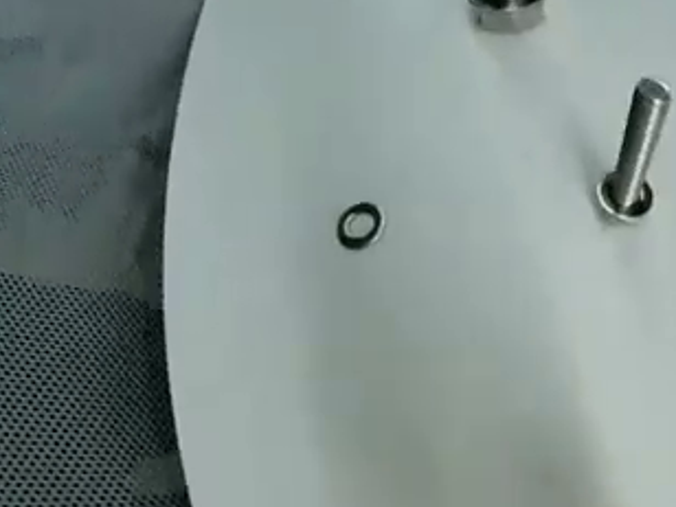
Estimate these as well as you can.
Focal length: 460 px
(1) distance the spot at pixel x=457, y=42 and the spot at pixel x=499, y=336
[inches] Answer in a sentence.
Solution: The distance from the spot at pixel x=457, y=42 to the spot at pixel x=499, y=336 is 5.7 inches.
(2) How far into the scene is the spot at pixel x=492, y=18, counting from the camera (inches)? Answer in a sentence.
Solution: The spot at pixel x=492, y=18 is at a depth of 7.6 inches.
(3) What's the distance to the spot at pixel x=499, y=336 from the camera position (inches)? Answer in a sentence.
Solution: The distance between the lens and the spot at pixel x=499, y=336 is 5.5 inches.
(4) What's the depth to the spot at pixel x=448, y=246 (inches)? Answer in a sentence.
Solution: From the lens, the spot at pixel x=448, y=246 is about 6.2 inches away.
(5) Verify: the spot at pixel x=532, y=242 has smaller depth from the camera than the spot at pixel x=246, y=262. True or false?
Solution: True
(6) Can you measure the spot at pixel x=400, y=60 to the spot at pixel x=246, y=262 (inches)? Answer in a sentence.
Solution: The distance separating the spot at pixel x=400, y=60 and the spot at pixel x=246, y=262 is roughly 4.6 inches.
(7) What's the depth of the spot at pixel x=457, y=42 in this frame (inches)? Answer in a sentence.
Solution: The spot at pixel x=457, y=42 has a depth from the camera of 8.0 inches.
